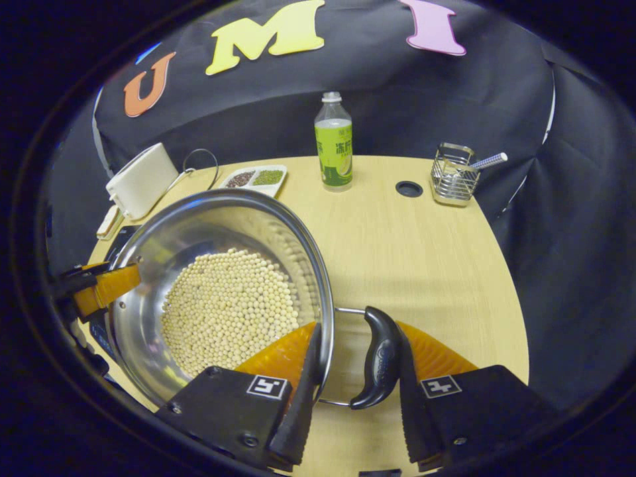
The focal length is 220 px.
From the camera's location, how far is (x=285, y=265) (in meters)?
0.214

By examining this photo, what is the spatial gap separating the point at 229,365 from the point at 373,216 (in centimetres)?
32.9

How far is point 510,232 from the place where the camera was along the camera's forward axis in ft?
1.981

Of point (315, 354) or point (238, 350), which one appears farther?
point (238, 350)

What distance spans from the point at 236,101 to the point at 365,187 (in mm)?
486

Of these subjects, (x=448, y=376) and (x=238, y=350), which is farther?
(x=238, y=350)

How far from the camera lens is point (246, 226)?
9.02 inches

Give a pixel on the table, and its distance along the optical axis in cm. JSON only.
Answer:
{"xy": [404, 245], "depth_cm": 30.9}

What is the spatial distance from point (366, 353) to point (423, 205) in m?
0.313

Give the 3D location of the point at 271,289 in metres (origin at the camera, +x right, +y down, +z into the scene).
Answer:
(-0.049, 0.060, 0.212)

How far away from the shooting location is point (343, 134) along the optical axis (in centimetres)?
31.5

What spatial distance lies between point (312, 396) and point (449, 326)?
0.751 feet

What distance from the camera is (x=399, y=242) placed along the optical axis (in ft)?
1.030

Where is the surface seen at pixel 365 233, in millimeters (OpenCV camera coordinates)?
(76, -9, 336)

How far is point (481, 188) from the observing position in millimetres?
595

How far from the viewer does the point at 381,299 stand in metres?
0.258

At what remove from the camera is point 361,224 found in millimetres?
349

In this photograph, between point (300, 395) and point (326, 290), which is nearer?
point (300, 395)
